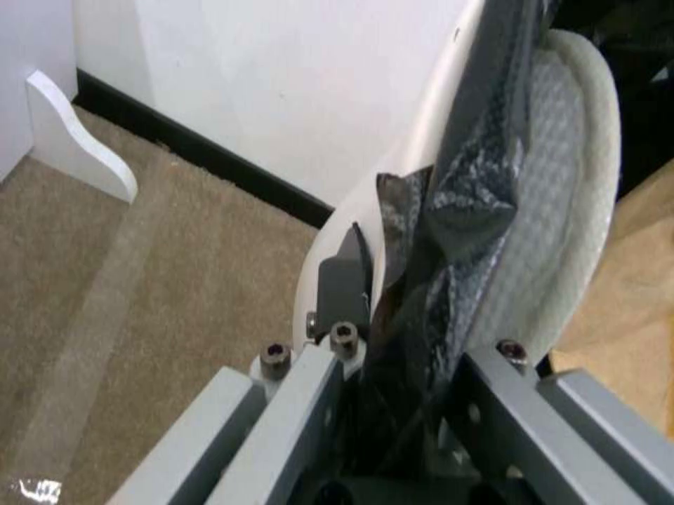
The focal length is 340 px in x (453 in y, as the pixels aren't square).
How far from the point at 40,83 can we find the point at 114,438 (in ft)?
1.145

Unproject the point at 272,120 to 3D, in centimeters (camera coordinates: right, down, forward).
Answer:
(-10.8, -16.2, 56.7)

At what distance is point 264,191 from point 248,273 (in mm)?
136

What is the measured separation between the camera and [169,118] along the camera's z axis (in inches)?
22.81

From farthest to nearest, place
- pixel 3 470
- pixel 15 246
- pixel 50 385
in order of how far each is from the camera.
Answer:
pixel 15 246 > pixel 50 385 > pixel 3 470

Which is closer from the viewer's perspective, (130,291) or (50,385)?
(50,385)

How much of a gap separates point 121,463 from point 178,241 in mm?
248

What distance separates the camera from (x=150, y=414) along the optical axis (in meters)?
0.417

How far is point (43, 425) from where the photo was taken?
0.364 metres

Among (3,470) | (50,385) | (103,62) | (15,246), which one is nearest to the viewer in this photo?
(3,470)

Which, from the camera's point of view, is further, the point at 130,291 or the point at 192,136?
the point at 192,136

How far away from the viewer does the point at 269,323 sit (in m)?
0.551

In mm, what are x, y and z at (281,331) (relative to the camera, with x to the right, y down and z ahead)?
(-91, 99, 554)

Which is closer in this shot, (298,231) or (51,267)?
(51,267)

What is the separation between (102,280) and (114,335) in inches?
2.49

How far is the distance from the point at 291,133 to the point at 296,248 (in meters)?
0.162

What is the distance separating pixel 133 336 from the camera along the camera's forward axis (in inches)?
17.61

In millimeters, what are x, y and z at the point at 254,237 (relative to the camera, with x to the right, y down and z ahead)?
(-148, -17, 613)

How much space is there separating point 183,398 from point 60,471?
0.425 feet

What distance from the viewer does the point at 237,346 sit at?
51.0cm

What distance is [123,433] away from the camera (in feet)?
1.297

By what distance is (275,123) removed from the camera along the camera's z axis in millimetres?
570

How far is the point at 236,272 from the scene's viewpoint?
0.565 m
